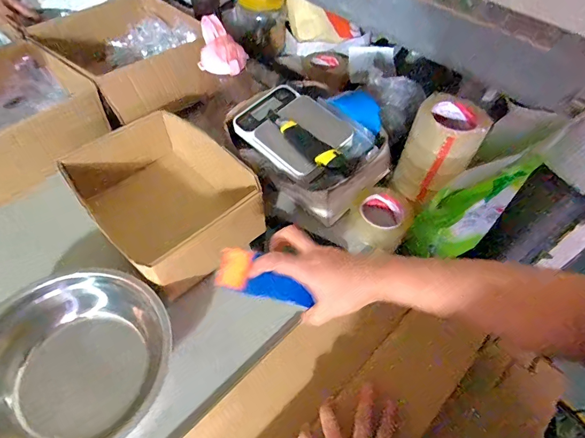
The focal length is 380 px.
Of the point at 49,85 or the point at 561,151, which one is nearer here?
the point at 561,151

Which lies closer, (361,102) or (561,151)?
(561,151)

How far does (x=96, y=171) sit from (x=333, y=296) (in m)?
0.545

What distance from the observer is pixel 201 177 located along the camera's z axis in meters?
0.795

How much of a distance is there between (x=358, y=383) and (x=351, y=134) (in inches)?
17.03

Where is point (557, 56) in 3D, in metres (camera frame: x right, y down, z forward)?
(0.346, -0.213, 0.502)

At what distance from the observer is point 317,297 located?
1.397 ft

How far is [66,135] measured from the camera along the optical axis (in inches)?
32.52

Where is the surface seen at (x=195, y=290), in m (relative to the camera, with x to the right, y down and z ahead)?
(-0.158, 0.118, 0.629)

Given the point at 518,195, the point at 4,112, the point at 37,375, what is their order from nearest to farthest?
the point at 37,375, the point at 518,195, the point at 4,112

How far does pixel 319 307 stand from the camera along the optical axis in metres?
0.426

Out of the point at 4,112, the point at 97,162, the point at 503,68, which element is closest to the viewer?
the point at 503,68

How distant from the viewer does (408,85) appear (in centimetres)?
86.1

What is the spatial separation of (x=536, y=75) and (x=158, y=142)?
644mm

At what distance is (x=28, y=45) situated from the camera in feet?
2.668

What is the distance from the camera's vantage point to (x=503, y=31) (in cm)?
53.8

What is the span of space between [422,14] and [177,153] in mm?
503

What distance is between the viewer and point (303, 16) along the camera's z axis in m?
1.045

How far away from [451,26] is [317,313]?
475 millimetres

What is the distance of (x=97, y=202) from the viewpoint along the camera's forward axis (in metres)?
0.733

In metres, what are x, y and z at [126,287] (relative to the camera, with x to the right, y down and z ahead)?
(-0.245, 0.101, 0.567)

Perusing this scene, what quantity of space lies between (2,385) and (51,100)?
60.4cm

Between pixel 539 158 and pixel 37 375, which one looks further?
pixel 539 158
